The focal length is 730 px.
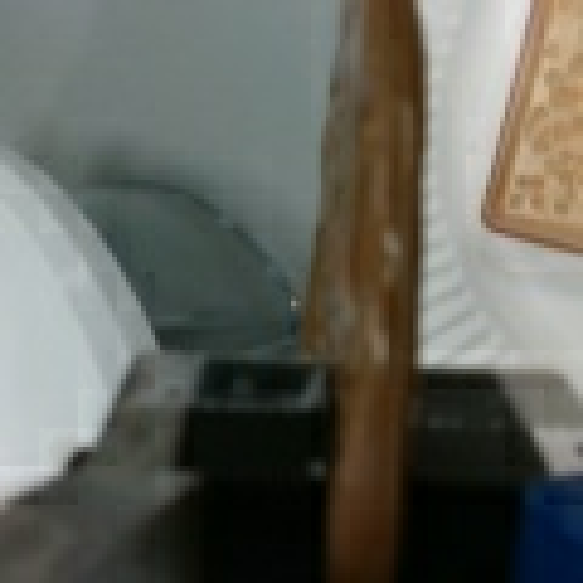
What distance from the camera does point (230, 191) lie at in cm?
29.4

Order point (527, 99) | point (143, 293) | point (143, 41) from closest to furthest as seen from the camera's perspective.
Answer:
point (527, 99), point (143, 293), point (143, 41)

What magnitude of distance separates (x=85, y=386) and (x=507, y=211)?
0.127 metres

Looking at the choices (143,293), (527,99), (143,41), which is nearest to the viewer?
(527,99)

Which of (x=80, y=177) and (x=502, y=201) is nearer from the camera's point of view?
(x=502, y=201)

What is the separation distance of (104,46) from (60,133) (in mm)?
50

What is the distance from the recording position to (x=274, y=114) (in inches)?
10.91

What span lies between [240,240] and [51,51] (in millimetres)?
157

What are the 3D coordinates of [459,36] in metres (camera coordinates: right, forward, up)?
(0.041, 0.213, 0.080)

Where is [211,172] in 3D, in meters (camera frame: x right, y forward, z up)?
(-0.042, 0.300, 0.058)

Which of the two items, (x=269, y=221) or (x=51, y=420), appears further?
(x=269, y=221)

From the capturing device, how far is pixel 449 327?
0.718 ft

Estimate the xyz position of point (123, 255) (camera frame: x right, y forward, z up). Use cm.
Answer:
(-7.0, 27.2, 2.2)

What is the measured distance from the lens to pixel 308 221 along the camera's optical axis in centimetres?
27.0

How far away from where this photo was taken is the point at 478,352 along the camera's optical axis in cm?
21.5

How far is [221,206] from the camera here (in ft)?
0.977

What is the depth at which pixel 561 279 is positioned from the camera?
206 mm

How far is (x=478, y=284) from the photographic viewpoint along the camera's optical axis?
21.7 cm

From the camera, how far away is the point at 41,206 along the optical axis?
214 mm

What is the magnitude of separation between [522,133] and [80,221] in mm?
126

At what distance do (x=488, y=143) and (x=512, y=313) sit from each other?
5.1cm

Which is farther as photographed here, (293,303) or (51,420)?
(293,303)

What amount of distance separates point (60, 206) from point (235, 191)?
0.291 ft
